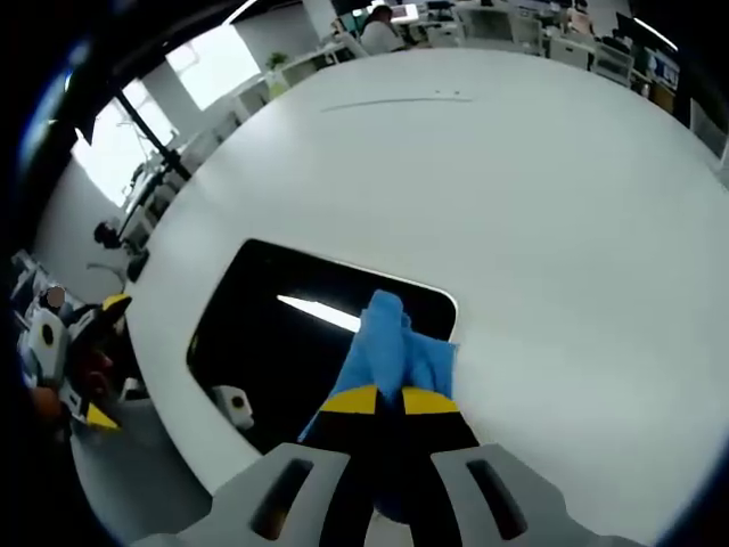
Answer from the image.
**Question:** what's the real distance the point at column 279, row 239 to the point at column 231, row 406
**Answer:** 6.5 inches

**Question:** Is there a ceiling light strip in this image?
**Answer:** yep

**Question:** Does this frame include the round white table?
**Answer:** yep

**Question:** Measure the point at column 489, row 213 to the point at column 390, row 264, straight line.
**Answer:** 3.5 inches

